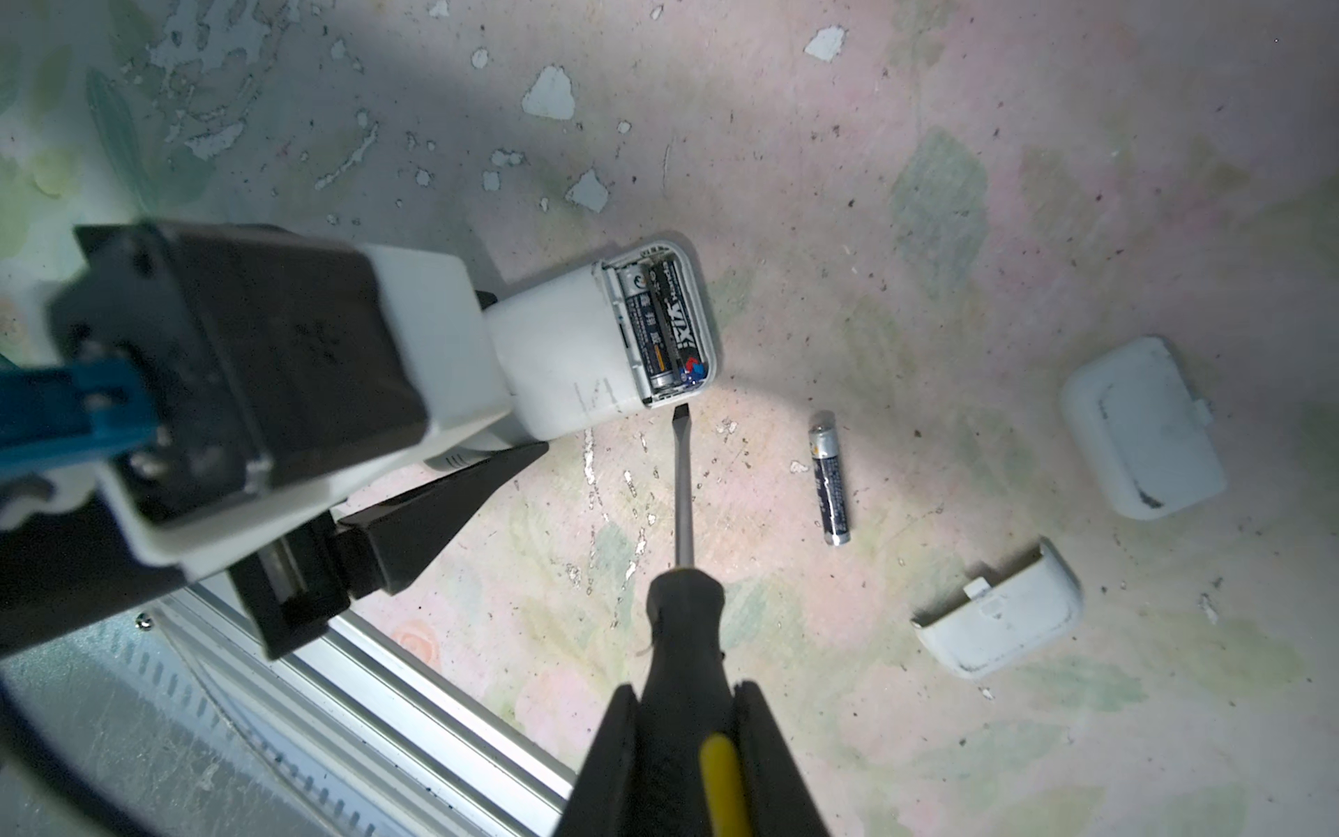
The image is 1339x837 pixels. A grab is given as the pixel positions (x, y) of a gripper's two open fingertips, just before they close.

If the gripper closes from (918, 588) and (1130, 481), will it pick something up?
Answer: No

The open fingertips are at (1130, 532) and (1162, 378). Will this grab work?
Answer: No

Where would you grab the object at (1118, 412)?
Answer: [[1050, 470], [1232, 386]]

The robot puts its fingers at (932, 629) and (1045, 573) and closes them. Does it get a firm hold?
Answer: No

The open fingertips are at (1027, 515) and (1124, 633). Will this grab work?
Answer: No

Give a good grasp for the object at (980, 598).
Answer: [[958, 548], [1027, 672]]

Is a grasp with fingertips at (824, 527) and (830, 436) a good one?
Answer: No

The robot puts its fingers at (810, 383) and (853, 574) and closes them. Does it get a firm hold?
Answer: Yes

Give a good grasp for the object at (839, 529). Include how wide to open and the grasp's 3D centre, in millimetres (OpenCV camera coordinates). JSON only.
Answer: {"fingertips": [[786, 489], [869, 476]], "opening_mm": 31, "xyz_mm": [57, 16, 184]}

